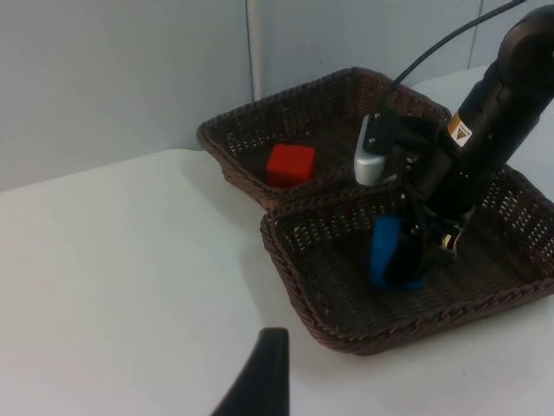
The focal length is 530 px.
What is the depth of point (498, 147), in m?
0.412
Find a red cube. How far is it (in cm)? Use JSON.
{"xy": [291, 162], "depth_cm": 61.0}
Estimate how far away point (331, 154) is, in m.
0.708
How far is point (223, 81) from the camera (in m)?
0.734
